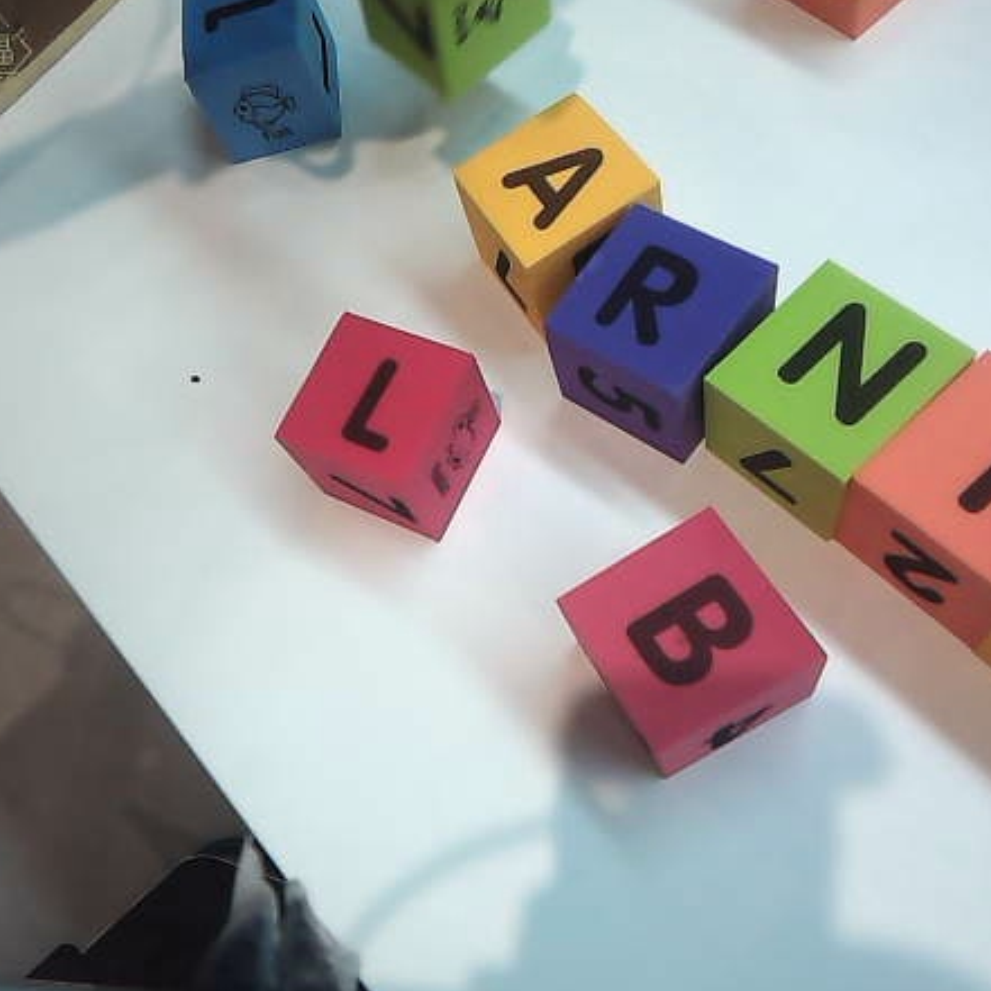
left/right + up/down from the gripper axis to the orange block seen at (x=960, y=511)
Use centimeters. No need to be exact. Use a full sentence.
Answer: The sideways and vertical offset from the gripper's axis to the orange block seen at (x=960, y=511) is 16 centimeters right and 5 centimeters down.
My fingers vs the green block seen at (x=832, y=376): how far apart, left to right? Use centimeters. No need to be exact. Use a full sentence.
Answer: I need to move sideways to line up with the green block seen at (x=832, y=376), and the move is 13 centimeters right.
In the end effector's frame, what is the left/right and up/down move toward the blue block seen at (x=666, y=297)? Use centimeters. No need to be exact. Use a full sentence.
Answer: The in-plane displacement from the gripper axis to the blue block seen at (x=666, y=297) amounts to 9 centimeters right and 2 centimeters down.
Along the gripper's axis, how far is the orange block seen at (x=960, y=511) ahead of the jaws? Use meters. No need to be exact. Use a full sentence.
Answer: Projected onto the approach axis, the distance from the fingertips to the orange block seen at (x=960, y=511) comes to 0.17 meters.
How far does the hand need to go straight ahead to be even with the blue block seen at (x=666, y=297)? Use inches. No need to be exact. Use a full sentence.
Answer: In the gripper's forward direction, the gap from the tips to the blue block seen at (x=666, y=297) measures 9 inches.
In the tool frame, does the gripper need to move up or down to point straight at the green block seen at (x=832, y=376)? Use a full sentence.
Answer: In the gripper's frame, pointing straight at the green block seen at (x=832, y=376) requires the gripper to move down.
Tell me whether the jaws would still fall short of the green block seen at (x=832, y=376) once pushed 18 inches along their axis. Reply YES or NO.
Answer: NO
